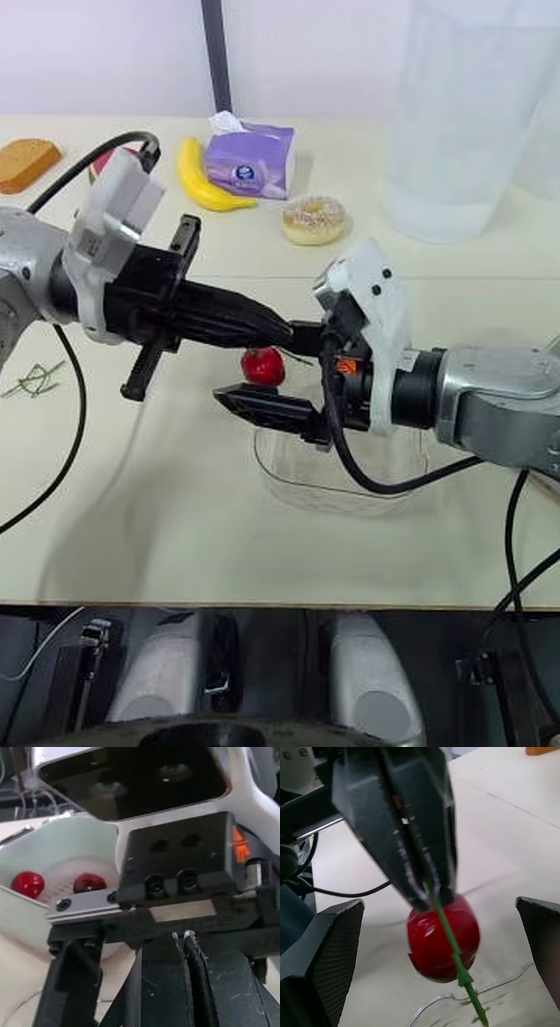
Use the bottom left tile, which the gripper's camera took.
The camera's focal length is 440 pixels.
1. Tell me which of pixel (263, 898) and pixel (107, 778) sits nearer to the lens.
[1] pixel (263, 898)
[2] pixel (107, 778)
[2]
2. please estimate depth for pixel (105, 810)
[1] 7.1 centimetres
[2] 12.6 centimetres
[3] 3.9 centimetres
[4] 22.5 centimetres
[2]
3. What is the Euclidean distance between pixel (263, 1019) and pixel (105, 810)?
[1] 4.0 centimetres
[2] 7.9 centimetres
[2]
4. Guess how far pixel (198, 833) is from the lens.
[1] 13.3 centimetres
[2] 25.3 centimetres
[1]
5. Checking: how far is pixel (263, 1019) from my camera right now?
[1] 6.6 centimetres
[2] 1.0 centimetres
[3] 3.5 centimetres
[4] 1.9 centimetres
[1]
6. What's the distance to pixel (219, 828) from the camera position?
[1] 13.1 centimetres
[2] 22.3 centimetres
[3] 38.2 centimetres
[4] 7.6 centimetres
[1]
